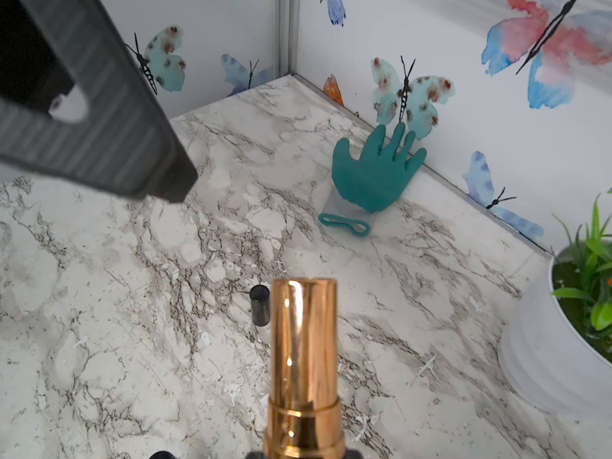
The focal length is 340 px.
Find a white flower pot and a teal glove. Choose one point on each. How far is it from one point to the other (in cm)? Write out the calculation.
White flower pot: pixel (552, 367), depth ≈ 26.9 cm
Teal glove: pixel (370, 180), depth ≈ 47.6 cm
Gap in the image plane ≈ 21.8 cm
Depth gap = 47.6 - 26.9 = 20.7 cm
Straight-line distance = √(gap in the image plane² + depth gap²) = √(21.8² + 20.7²) = 30.1 cm
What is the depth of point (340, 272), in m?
0.402
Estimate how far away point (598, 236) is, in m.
0.251
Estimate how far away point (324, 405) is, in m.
0.074
